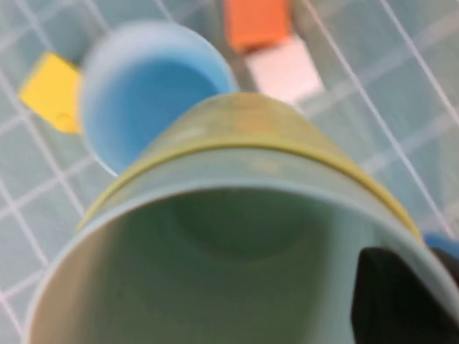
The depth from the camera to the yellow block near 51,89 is 0.317m.
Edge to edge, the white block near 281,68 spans 0.035m.
